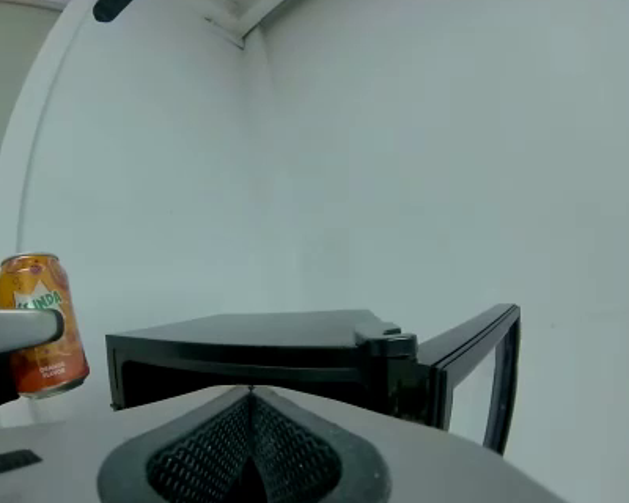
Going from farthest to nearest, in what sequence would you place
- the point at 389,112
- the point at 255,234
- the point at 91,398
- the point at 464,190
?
the point at 255,234 > the point at 389,112 > the point at 464,190 > the point at 91,398

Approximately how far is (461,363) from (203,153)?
1.06 meters

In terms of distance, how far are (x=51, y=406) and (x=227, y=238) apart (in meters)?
0.86

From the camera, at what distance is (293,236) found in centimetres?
104.5

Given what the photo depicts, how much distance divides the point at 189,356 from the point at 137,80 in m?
1.08

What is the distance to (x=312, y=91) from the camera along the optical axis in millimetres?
1057

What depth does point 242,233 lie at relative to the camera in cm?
101.3

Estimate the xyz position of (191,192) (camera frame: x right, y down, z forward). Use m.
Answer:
(-0.463, -0.239, 0.823)

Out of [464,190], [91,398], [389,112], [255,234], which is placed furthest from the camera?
[255,234]

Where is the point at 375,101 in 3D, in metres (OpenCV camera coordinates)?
(0.266, -0.601, 0.913)

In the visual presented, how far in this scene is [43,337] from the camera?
8.5 centimetres

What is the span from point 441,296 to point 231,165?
3.249 feet

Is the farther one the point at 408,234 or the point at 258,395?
the point at 408,234

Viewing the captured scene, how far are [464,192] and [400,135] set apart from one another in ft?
1.00

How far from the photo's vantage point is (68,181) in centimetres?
45.4

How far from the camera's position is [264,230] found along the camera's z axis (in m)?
1.09

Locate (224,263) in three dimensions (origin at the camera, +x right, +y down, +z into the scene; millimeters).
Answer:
(-358, 44, 900)

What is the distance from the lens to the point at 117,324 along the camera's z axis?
52.2 centimetres

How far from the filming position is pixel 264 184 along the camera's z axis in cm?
111.4

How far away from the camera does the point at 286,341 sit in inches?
8.35

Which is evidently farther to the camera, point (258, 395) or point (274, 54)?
point (274, 54)

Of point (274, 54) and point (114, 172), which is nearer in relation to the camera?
point (114, 172)

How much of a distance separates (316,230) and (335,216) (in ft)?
0.32
